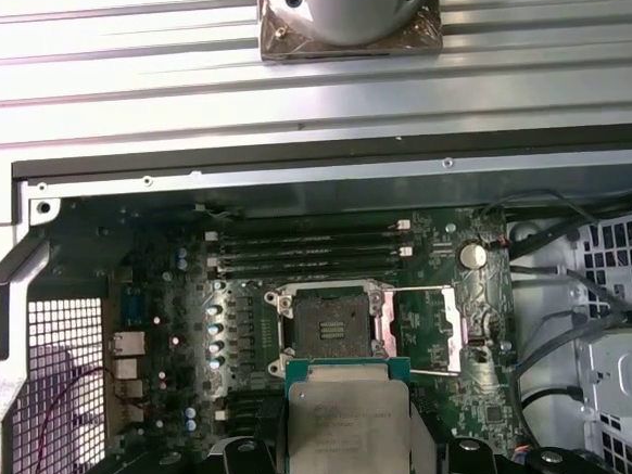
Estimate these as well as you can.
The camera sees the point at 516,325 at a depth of 14 in.
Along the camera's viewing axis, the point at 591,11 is 15 in out.
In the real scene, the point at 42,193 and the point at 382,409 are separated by 7 in, point to point.
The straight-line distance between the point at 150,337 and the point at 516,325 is 11 in.
